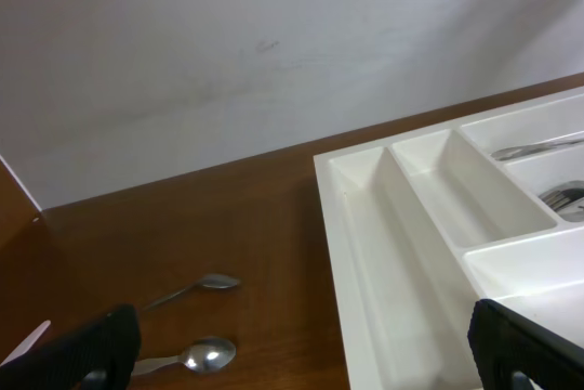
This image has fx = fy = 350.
[INFO] lateral move to align with the spoon near (209, 355): left: 0.08 m
[INFO] Aim at the spoon near (209, 355) image vertical direction: down
[INFO] forward gap from the gripper tips along the tool axis to the spoon near (209, 355): 0.13 m
